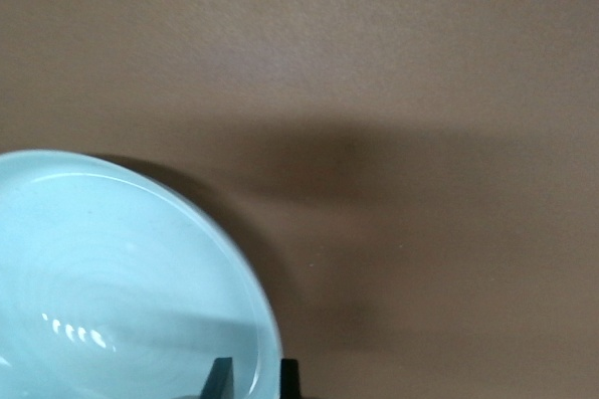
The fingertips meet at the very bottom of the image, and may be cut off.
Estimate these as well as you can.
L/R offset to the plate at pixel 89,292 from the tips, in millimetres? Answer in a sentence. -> The lateral move that lines the hand up with the plate at pixel 89,292 is 84 millimetres left.
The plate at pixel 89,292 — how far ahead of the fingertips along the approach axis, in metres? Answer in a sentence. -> The forward distance from the fingertips along the gripper's axis to the plate at pixel 89,292 is 0.030 metres.
